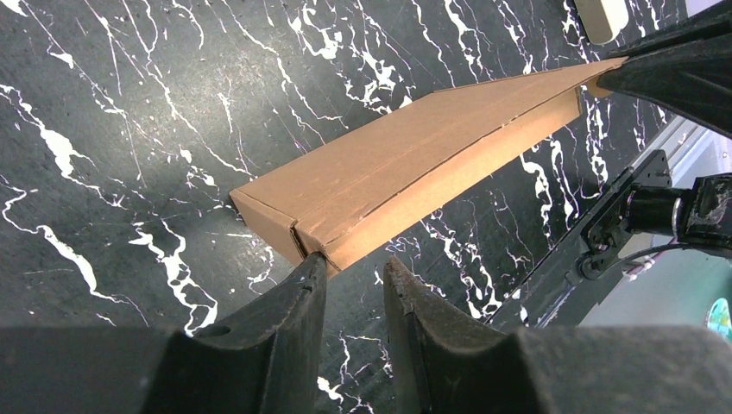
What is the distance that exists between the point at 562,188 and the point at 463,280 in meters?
0.176

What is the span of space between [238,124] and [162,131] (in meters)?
0.049

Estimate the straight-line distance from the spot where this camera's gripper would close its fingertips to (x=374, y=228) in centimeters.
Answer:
1.7

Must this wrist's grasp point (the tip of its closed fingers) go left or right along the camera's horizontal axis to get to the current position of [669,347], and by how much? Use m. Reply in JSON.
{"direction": "right", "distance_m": 0.030}

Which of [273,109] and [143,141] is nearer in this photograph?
[143,141]

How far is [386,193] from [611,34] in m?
0.414

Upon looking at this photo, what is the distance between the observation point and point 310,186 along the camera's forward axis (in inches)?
8.24

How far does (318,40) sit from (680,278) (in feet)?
2.266

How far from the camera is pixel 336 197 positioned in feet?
0.601

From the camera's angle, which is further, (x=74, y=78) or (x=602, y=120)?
(x=602, y=120)

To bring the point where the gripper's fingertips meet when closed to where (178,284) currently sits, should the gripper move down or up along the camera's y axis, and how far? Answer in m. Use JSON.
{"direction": "down", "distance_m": 0.033}

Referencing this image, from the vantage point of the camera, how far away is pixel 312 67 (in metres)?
0.284

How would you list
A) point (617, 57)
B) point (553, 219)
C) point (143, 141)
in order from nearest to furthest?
point (617, 57), point (143, 141), point (553, 219)

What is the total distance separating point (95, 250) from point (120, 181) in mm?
46

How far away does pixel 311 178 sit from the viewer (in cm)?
22.3

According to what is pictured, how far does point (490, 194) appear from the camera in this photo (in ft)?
1.267

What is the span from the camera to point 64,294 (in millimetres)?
227

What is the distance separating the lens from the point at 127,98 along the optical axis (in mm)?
231

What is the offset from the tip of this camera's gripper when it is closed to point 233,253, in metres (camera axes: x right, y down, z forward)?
(-0.089, 0.013, 0.123)

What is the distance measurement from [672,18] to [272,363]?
698mm

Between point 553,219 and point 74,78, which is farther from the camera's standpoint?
point 553,219

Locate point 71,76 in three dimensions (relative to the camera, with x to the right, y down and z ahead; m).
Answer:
(-0.170, -0.079, 0.217)

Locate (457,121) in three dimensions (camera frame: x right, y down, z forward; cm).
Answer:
(6.0, -5.4, 22.6)

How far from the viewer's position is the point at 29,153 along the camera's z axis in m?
0.212

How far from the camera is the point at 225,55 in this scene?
255mm

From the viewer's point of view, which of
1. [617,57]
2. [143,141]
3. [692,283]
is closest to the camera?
[617,57]

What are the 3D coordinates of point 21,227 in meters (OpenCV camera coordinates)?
(-0.197, 0.010, 0.214)
